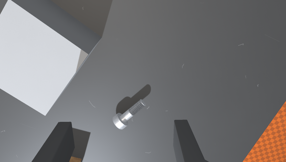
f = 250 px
What's the length of the vector from the bolt at x=124, y=117 to the cube at x=41, y=50?
a) 3.3 cm
b) 5.8 cm
c) 10.3 cm
c
Identify the one closer to the camera: the bolt at x=124, y=117 or the cube at x=41, y=50.
a) the cube
b) the bolt
a
What's the length of the vector from the surface at x=29, y=95 to the surface at x=21, y=138?
a) 39.2 cm
b) 75.4 cm
c) 20.4 cm
d) 10.6 cm
d
